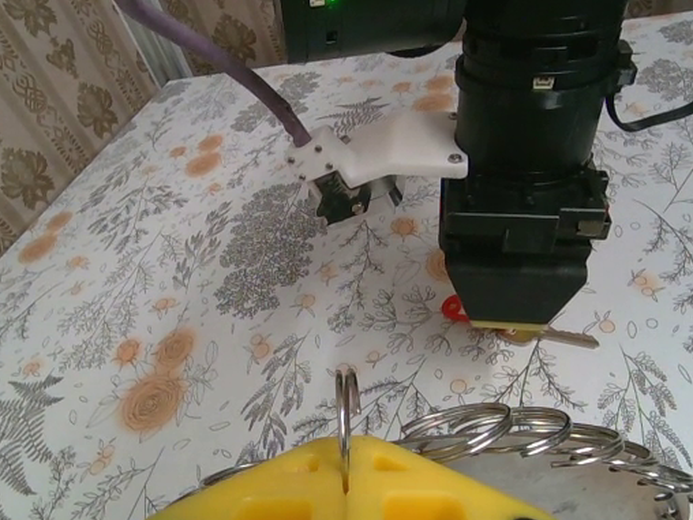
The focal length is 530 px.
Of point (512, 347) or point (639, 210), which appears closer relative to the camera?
point (512, 347)

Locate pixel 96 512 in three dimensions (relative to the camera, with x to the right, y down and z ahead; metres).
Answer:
(-0.141, 0.143, 0.292)

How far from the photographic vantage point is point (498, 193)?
211 mm

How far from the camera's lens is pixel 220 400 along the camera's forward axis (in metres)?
0.327

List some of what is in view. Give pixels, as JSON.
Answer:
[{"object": "keyring", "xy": [535, 433]}]

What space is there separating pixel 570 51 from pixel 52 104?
622 millimetres

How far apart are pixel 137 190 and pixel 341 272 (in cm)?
28.2

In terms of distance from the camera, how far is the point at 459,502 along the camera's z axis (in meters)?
0.069

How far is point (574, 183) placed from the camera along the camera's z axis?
0.702 ft

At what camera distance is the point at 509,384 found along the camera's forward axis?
0.943ft

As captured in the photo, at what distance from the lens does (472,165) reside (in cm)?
22.0

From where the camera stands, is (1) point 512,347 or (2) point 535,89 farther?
(1) point 512,347

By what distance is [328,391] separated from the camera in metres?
0.313

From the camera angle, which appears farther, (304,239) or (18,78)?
(18,78)

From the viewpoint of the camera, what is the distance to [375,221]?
1.358 ft

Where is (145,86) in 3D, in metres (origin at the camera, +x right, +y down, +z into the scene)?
(-0.291, -0.250, 0.763)

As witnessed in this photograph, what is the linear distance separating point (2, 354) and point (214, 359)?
0.642ft

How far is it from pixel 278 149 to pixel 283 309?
217 mm
